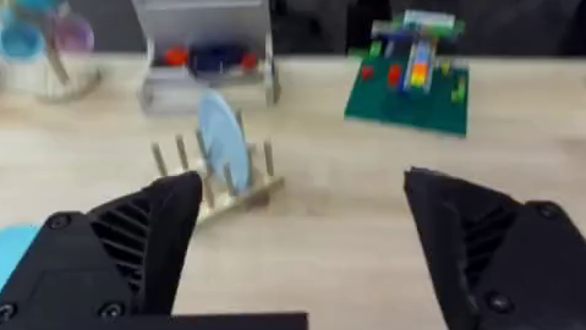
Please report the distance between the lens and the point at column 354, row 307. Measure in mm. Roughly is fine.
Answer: 421 millimetres, roughly.
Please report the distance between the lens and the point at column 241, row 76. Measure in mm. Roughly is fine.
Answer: 621 millimetres, roughly.
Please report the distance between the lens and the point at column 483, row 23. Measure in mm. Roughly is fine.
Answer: 2342 millimetres, roughly.
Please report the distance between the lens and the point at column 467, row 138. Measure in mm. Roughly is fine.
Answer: 566 millimetres, roughly.
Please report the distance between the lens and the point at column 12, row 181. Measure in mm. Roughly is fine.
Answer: 546 millimetres, roughly.
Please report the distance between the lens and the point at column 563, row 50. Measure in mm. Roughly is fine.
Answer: 2150 millimetres, roughly.
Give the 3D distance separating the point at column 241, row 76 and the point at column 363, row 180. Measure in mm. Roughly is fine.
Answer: Close to 231 millimetres.
